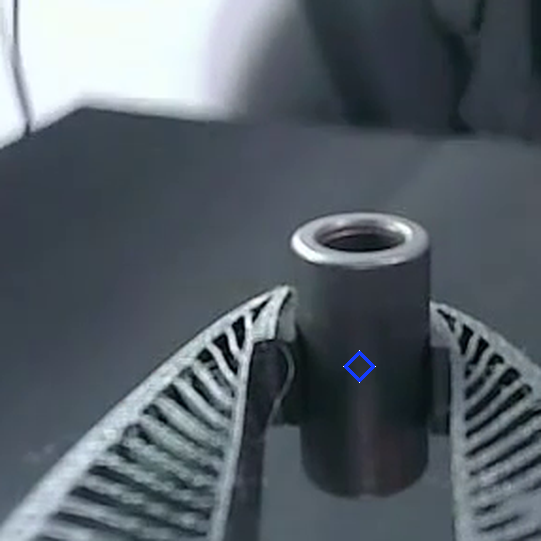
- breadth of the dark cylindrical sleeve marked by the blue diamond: 2.0 centimeters
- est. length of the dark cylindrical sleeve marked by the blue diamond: 4.1 centimeters
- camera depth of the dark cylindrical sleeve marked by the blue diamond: 12.0 centimeters
